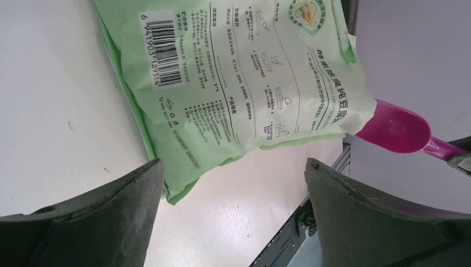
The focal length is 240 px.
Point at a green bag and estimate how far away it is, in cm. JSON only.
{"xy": [239, 70], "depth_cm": 24.7}
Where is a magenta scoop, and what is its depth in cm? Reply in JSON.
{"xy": [397, 130], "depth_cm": 30.9}
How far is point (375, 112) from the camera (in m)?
0.311
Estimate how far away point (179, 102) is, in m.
0.228
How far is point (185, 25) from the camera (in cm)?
21.7
